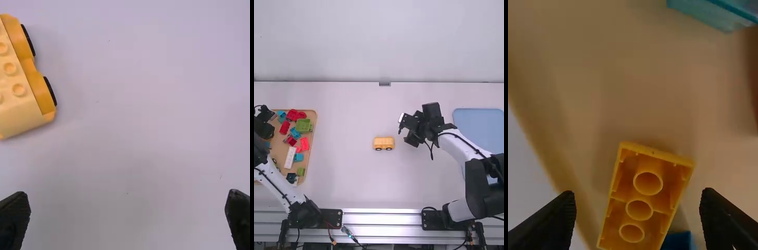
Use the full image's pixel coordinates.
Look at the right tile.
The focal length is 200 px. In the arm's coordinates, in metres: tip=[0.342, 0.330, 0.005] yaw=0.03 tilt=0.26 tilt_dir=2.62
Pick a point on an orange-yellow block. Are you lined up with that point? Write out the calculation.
Orange-yellow block: at (646, 196)
Spot straight below the gripper: (638, 200)
Offset right in the picture: about 0.004 m
Offset up in the picture: about 0.002 m
Picture right, in the arm's axes = (cos(yaw), sin(yaw)) = (cos(0.03), sin(0.03)) = (1.000, 0.030)
Picture up, in the arm's axes = (-sin(yaw), cos(yaw)) = (-0.030, 1.000)
Move = offset right * picture right + offset up * picture up = 0.004 * (1.000, 0.030) + 0.002 * (-0.030, 1.000) = (0.004, 0.002) m
Target = tip + move = (0.342, 0.330) + (0.004, 0.002) = (0.346, 0.332) m
Length of the move = sqrt(0.004^2 + 0.002^2) = 0.004 m
Lined up (within 0.02 m)? 0.004 < 0.02, so yes
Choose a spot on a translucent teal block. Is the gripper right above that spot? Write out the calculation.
Translucent teal block: at (721, 10)
Spot straight below the gripper: (638, 200)
Offset right in the picture: about 0.028 m
Offset up in the picture: about 0.078 m
Picture right, in the arm's axes = (cos(yaw), sin(yaw)) = (cos(0.03), sin(0.03)) = (1.000, 0.030)
Picture up, in the arm's axes = (-sin(yaw), cos(yaw)) = (-0.030, 1.000)
Move = offset right * picture right + offset up * picture up = 0.028 * (1.000, 0.030) + 0.078 * (-0.030, 1.000) = (0.026, 0.079) m
Target = tip + move = (0.342, 0.330) + (0.026, 0.079) = (0.368, 0.409) m
Length of the move = sqrt(0.026^2 + 0.079^2) = 0.083 m
Lined up (within 0.02 m)? 0.083 >= 0.02, so no
